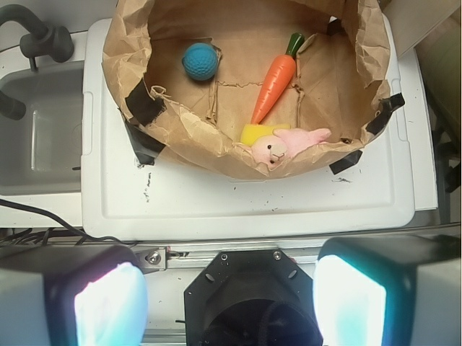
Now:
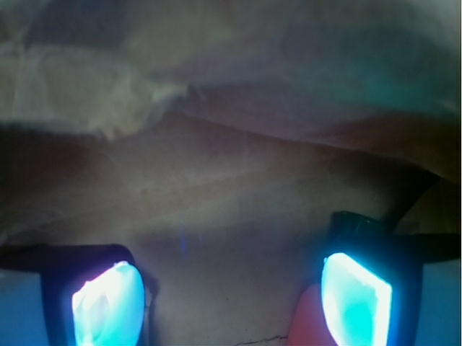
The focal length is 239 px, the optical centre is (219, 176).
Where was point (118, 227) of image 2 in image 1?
[205, 28]
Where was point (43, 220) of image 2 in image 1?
[177, 21]
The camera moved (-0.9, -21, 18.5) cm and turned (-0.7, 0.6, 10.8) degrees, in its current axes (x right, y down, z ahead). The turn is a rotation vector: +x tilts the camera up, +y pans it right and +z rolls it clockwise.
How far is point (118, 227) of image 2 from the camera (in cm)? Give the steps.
Match in image 1: (205, 28)
Lens distortion: small
Corrected for the turn = (205, 28) rotated by (0.7, -0.6, -10.8) degrees = (174, 29)
Parallax in y = 29 − 227 = -198 px
Pixels from centre = 29 − 176 = -147 px
Depth = (focal length × move down − pixels from centre × move ahead) ÷ parallax = (239 × (-21) − (-147) × 18.5) ÷ (-198) = (-5019 − (-2719.5)) ÷ (-198) = -2299.5 ÷ (-198) = 11.6 cm
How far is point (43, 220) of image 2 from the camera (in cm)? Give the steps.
Match in image 1: (177, 21)
Lens distortion: too large to triangulate
Depth by eye ≈ 10.8 cm
